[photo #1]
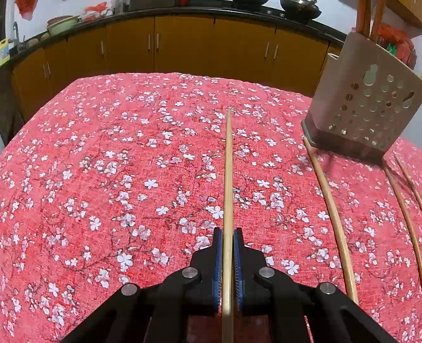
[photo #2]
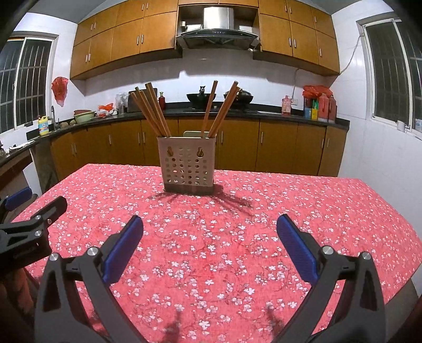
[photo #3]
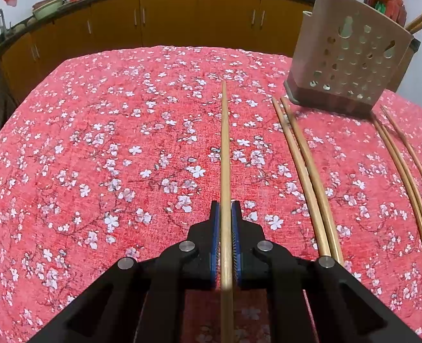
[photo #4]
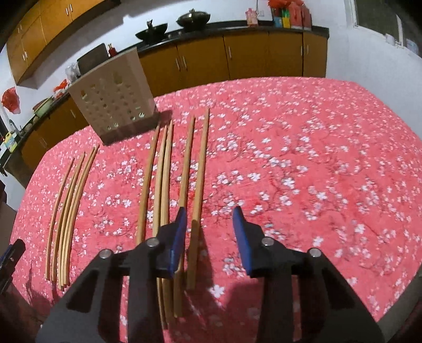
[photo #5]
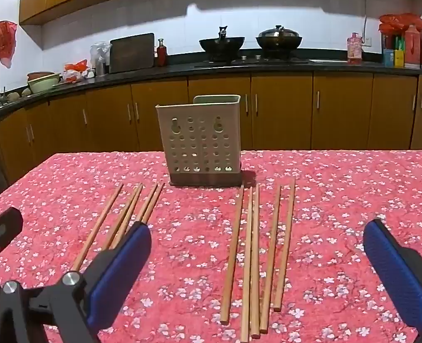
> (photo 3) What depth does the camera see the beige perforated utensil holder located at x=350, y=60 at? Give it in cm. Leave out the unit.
15.1
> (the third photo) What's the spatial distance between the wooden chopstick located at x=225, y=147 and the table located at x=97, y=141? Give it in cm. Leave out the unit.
11.9
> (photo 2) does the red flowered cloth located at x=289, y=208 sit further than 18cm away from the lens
Yes
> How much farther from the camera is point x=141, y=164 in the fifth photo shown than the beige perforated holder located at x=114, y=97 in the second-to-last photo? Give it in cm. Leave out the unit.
34.8
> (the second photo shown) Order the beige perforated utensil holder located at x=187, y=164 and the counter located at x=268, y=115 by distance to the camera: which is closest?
beige perforated utensil holder
